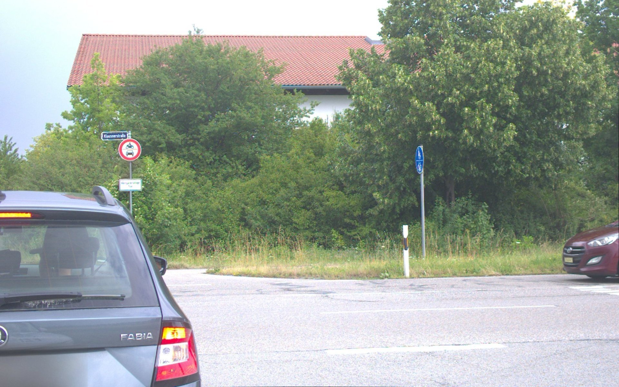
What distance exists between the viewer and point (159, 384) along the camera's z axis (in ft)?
13.3

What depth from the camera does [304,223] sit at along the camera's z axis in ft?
106

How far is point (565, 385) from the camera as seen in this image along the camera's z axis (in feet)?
26.9

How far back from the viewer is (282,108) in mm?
36125

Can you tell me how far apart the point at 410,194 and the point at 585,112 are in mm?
5324

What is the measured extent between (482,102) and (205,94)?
34.2 feet

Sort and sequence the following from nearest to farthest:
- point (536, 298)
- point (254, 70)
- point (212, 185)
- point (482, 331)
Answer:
point (482, 331) → point (536, 298) → point (212, 185) → point (254, 70)

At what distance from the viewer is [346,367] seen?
9.17m

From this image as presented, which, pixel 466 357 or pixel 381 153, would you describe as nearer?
pixel 466 357

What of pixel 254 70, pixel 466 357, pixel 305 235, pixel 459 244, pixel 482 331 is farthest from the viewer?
pixel 254 70

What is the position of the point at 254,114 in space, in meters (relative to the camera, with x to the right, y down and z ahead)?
(-1.67, -2.34, 34.77)

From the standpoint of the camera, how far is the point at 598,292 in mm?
16982

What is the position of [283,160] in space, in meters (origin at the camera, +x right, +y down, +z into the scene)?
(-0.75, -0.89, 34.10)

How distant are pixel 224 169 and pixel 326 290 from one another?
17944mm

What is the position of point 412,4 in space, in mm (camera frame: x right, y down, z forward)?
(2987, -5210, 31312)

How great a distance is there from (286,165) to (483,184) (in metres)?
6.11

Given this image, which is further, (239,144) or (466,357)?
(239,144)

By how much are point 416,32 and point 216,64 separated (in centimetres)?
708

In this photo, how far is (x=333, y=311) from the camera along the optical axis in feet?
46.7

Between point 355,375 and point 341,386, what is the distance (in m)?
0.52

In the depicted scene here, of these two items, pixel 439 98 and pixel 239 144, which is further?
pixel 239 144

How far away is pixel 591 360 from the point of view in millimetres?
9314

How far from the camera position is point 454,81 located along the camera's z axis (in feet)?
93.9
